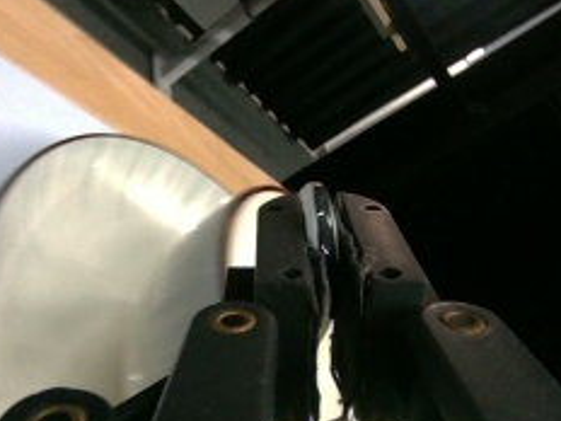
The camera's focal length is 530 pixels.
The actual distance between point (361,395) and the saucer at (81,284) is close to 11.2 centimeters.
The saucer at (81,284) and point (165,32) differ in depth, and the closer of them is the saucer at (81,284).
The depth of point (361,395) is 8.3 centimeters.
The range from the camera to point (288,400) is 7.9 centimeters.
Point (426,163) has a depth from the camera of 140.2 centimeters.
Of point (8,95) and point (235,93), nearest the camera position is point (8,95).
Looking through the camera, point (102,148) is about 18.0 centimeters away.
Taking depth into account, point (102,148) and point (426,163) are 130.5 centimeters apart.
